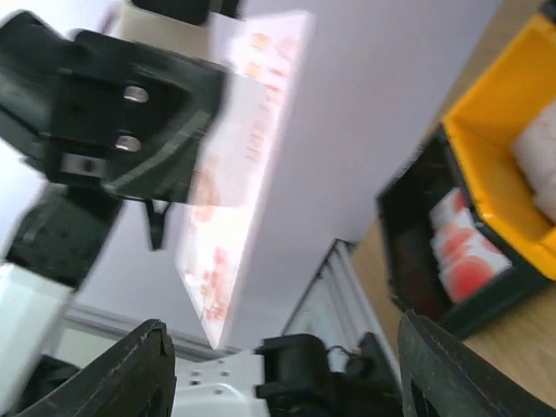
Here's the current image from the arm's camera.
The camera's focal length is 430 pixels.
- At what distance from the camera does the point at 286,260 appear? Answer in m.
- I'd say 0.745 meters.
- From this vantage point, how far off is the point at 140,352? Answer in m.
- About 0.079 meters.
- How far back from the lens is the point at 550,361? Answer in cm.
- The depth is 31.3 centimeters.
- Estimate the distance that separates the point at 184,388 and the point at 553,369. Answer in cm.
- My estimate is 31.3 centimeters.
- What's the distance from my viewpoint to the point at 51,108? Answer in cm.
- Its depth is about 18.4 centimeters.
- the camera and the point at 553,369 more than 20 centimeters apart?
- yes
